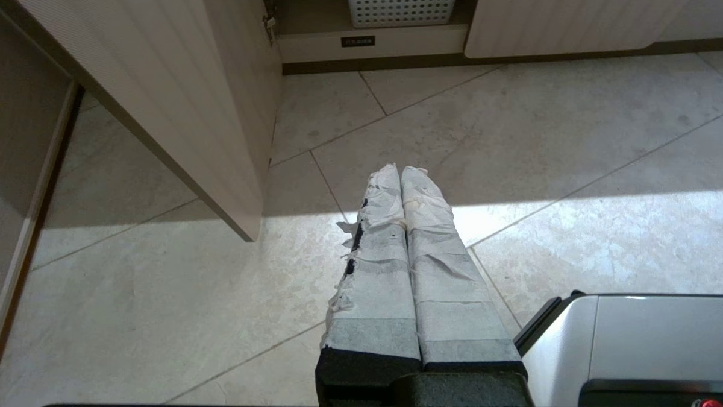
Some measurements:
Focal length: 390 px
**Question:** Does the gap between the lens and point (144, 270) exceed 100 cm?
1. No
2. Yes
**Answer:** 1

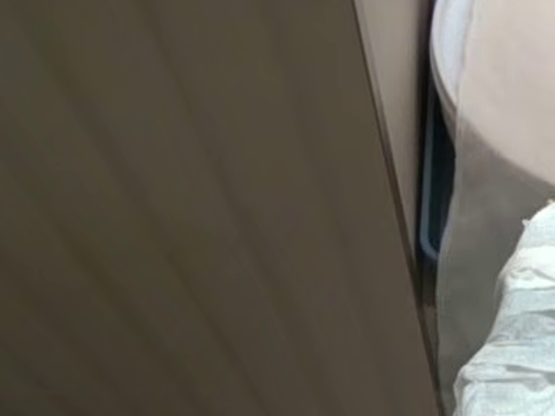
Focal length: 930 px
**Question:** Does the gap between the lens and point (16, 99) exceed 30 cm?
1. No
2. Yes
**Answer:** 2

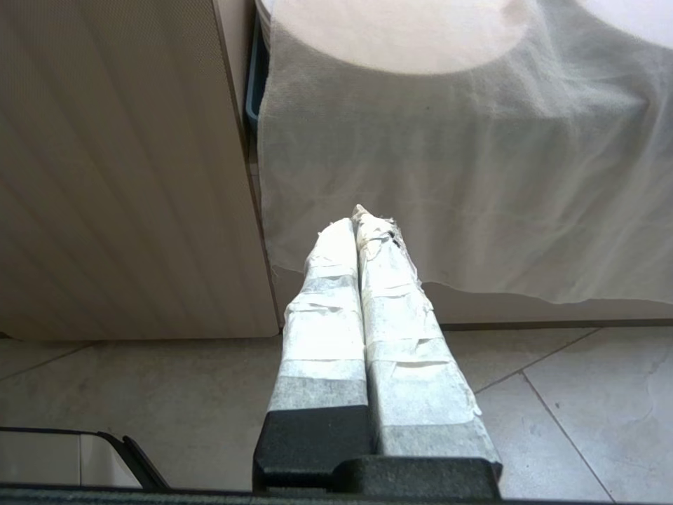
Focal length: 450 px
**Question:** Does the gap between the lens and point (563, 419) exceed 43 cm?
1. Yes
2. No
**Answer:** 1

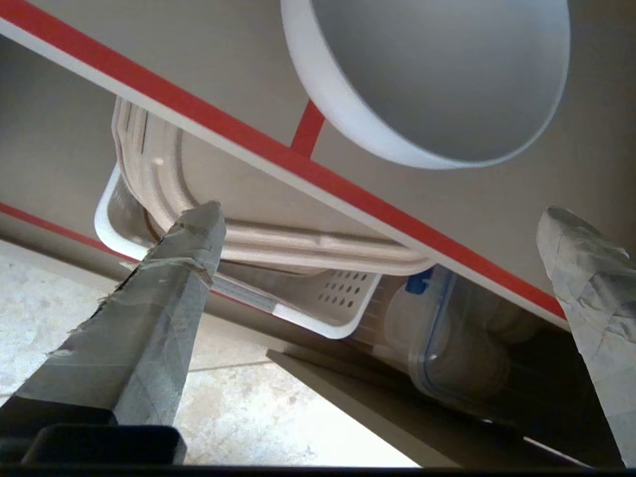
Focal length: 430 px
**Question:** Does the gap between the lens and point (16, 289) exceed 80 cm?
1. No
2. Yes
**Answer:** 1

